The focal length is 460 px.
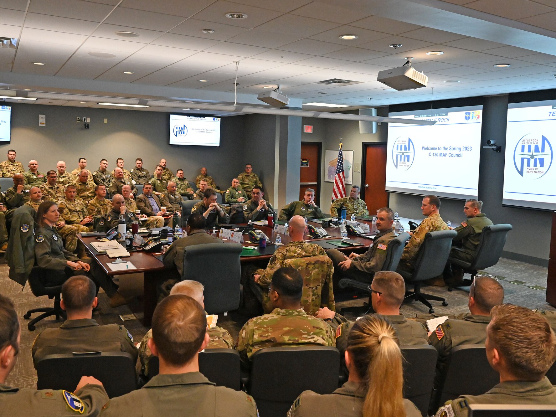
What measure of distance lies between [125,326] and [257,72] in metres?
4.14

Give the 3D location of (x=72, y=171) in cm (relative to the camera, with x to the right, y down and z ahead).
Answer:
(-508, -91, 1148)

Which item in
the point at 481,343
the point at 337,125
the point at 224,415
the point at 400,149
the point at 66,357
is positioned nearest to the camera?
the point at 224,415

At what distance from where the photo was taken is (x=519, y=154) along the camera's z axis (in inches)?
322

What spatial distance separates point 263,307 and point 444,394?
2228mm

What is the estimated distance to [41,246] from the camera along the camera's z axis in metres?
4.43

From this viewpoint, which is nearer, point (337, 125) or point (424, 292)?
point (424, 292)

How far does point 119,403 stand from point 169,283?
291 centimetres

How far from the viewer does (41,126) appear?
1167cm

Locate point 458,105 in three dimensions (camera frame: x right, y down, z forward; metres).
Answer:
(3.65, -2.09, 9.28)

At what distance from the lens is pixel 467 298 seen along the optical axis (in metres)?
5.87

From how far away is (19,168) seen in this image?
10734 mm

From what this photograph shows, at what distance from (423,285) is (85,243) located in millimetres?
4400

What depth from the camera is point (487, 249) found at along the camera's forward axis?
568 cm

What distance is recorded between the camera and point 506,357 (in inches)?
59.6

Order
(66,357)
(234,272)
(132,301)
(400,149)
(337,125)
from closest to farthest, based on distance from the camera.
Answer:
(66,357), (234,272), (132,301), (400,149), (337,125)

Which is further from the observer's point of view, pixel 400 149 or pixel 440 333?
pixel 400 149

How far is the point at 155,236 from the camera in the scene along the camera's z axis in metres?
5.59

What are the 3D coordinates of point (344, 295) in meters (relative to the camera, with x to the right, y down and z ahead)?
(0.83, 1.10, 5.80)

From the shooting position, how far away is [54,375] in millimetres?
2043

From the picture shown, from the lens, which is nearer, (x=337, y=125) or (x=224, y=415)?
(x=224, y=415)

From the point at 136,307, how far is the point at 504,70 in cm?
557

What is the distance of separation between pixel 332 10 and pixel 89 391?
10.7ft
